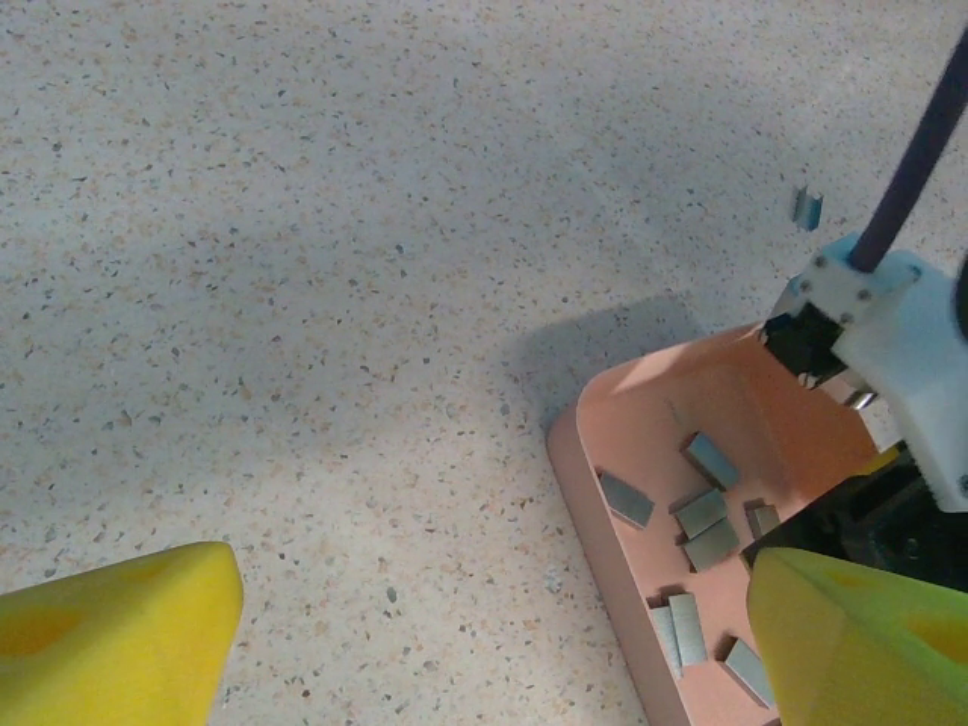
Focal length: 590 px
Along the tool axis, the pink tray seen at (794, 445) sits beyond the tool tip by 16.6 centimeters.
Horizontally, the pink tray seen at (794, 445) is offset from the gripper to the right.
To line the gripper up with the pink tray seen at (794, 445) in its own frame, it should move 14.4 centimeters right and 8.9 centimeters down.
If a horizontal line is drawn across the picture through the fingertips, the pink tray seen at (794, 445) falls above it.
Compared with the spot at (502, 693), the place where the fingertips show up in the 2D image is higher.
